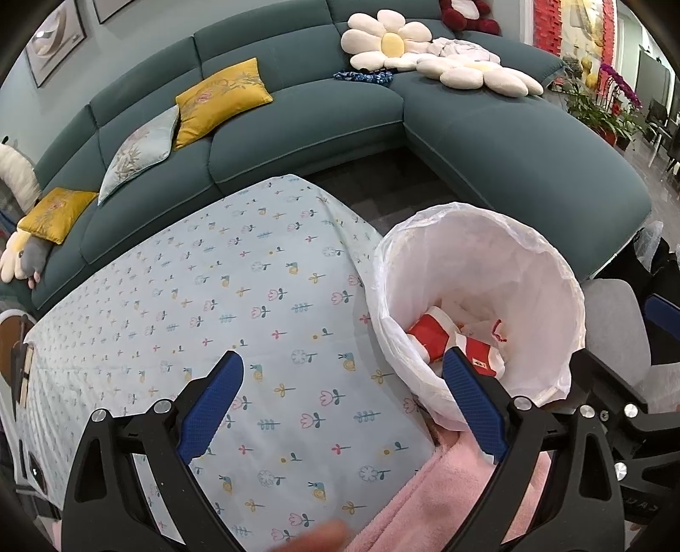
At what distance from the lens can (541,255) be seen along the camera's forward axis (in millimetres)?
260

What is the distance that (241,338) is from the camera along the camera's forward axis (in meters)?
0.278

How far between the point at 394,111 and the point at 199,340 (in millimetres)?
866

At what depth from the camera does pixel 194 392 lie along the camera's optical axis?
7.6 centimetres

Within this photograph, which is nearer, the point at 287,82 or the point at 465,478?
the point at 465,478

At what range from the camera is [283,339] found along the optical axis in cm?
26.9

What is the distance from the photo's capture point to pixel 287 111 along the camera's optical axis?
0.736m

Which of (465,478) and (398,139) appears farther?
(398,139)

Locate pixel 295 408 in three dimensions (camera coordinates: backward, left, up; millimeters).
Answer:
(-227, 44, -127)

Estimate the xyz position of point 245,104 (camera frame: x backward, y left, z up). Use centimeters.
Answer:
(-76.3, 34.9, 63.0)

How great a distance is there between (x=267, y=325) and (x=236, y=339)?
4.1 centimetres

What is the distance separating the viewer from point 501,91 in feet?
1.863

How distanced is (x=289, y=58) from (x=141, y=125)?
0.808 metres

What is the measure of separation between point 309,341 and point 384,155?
111.1cm

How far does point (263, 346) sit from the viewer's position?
0.881ft

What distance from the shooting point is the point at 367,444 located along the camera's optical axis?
0.649 feet

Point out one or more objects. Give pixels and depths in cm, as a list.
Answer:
- pale flowered cloth [213,297]: 31.6 cm
- cups [429,336]: 37.0 cm
- bin [489,263]: 34.1 cm

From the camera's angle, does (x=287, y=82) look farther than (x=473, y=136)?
Yes
